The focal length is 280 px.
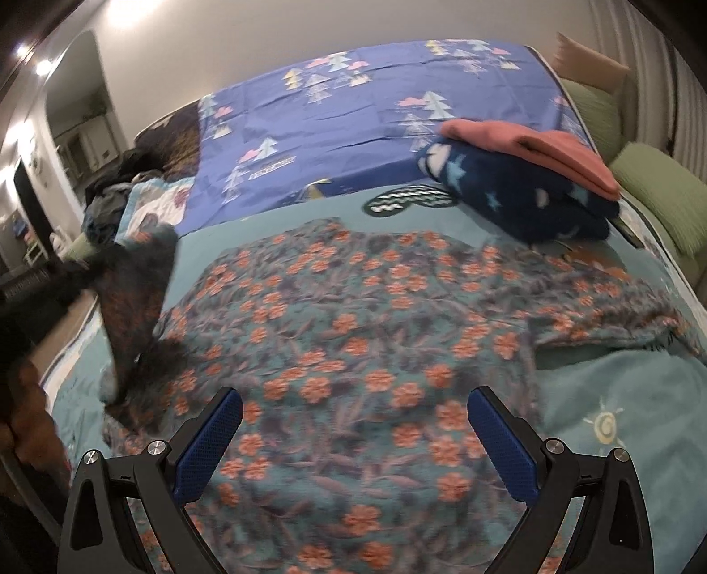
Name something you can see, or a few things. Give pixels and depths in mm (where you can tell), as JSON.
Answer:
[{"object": "floral garment", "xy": [354, 345], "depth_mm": 217}, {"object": "teal bedspread", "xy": [623, 398]}, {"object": "purple tree-print sheet", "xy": [354, 112], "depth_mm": 779}]

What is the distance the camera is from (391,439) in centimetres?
15.0

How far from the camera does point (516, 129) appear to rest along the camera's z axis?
0.21 metres

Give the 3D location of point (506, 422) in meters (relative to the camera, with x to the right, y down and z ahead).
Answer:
(0.053, 0.045, 0.075)

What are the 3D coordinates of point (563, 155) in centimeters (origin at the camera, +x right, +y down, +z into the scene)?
(21.3, -14.2, 19.8)

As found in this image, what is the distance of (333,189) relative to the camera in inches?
24.85

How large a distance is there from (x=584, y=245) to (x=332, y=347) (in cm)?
32.9

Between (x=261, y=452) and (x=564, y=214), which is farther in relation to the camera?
(x=564, y=214)

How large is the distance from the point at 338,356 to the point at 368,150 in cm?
63.5

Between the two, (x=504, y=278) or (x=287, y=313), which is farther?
(x=287, y=313)

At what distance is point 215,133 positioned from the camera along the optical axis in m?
0.95

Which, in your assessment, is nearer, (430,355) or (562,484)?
(562,484)

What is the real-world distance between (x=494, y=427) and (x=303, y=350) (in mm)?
172

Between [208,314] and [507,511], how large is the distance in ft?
1.11

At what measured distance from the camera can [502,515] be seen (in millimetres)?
96

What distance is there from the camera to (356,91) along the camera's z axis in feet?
2.65

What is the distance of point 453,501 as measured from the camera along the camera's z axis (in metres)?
0.11

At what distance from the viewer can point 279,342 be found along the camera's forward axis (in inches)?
9.27
